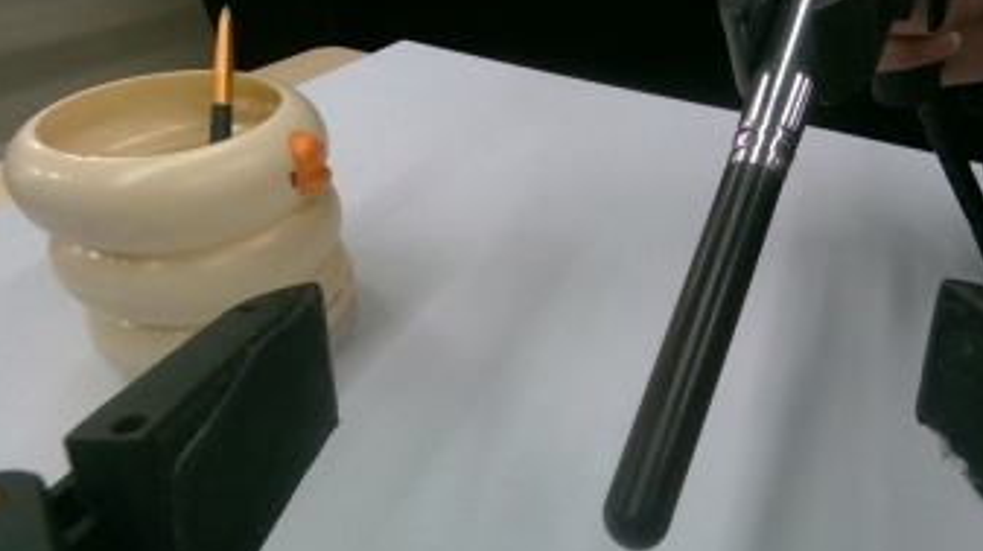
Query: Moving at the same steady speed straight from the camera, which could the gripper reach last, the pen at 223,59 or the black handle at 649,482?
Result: the pen
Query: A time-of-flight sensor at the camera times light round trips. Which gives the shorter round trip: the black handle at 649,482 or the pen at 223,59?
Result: the black handle
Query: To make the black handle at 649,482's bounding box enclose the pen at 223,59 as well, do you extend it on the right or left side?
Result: left
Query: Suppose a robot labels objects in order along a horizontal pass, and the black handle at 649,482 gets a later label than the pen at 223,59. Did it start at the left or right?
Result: left
